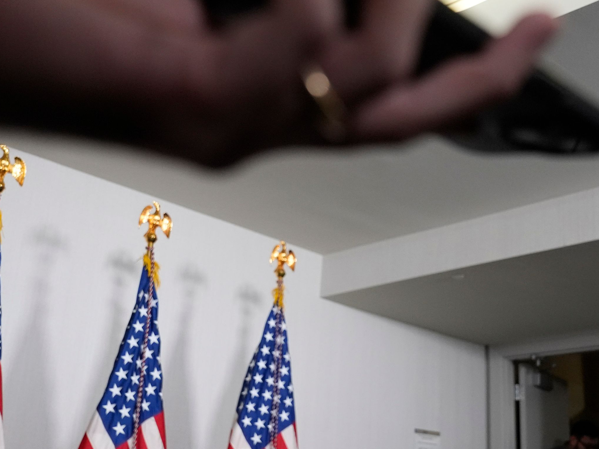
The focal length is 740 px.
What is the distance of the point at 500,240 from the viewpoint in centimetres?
339

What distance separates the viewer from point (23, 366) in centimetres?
289

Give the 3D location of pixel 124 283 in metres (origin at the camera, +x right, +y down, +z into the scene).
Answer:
(-0.75, 0.25, 3.27)

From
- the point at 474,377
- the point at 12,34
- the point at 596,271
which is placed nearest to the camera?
the point at 12,34

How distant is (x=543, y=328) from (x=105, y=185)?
9.12 feet

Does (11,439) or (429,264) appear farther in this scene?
(429,264)

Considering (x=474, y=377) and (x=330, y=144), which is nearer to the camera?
(x=330, y=144)

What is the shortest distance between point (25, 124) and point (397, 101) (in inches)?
5.1

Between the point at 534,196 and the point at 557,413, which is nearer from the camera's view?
the point at 534,196

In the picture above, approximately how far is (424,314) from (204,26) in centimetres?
415

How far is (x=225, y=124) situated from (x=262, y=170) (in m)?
2.79

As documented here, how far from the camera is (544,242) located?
3.21 metres

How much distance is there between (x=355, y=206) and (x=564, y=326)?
1823 millimetres

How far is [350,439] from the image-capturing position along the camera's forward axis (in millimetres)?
3945

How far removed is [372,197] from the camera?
3.34 meters

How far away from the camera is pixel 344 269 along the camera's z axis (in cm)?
402

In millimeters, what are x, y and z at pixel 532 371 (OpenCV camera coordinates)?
(1579, 1001, 4902)

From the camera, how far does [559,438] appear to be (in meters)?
4.98

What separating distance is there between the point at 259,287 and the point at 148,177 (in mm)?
865

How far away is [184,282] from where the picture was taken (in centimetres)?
347

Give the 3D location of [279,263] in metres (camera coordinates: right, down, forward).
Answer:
(-0.09, 0.18, 3.49)

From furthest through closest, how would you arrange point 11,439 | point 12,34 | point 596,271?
point 596,271 > point 11,439 > point 12,34

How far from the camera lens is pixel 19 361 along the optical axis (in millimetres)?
2887
